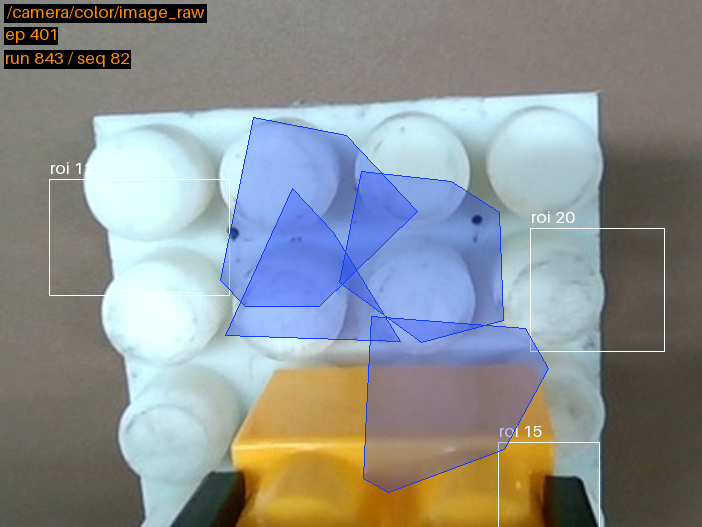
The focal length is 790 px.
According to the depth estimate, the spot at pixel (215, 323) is 0.207 metres from the camera.
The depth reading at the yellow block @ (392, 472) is 0.151 metres.
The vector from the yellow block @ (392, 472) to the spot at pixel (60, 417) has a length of 0.120 metres.
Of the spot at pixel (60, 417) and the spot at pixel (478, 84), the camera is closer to the spot at pixel (478, 84).
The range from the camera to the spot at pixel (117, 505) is 0.241 metres.
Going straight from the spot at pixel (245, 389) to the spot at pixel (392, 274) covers 0.054 metres.
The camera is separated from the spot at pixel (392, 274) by 0.188 metres.
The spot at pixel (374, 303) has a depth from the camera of 0.191 metres.
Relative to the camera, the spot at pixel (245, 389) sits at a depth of 0.214 metres.
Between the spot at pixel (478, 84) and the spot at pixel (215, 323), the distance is 0.090 metres.
